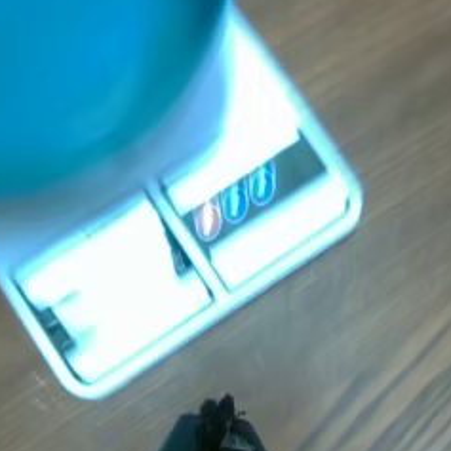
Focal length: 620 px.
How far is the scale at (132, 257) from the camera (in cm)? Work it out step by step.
Physical size ~ 15.6 cm
Edge pixels: (13, 309), (310, 109)
Size in pixels = sqrt((310 - 13)**2 + (309 - 109)**2) = 358 px
Distance from the camera = focal length * physical size / size in pixels = 620 * 15.6 / 358 = 27.0 cm
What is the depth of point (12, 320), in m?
0.280
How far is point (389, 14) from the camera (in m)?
0.311
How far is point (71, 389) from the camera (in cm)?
25.9
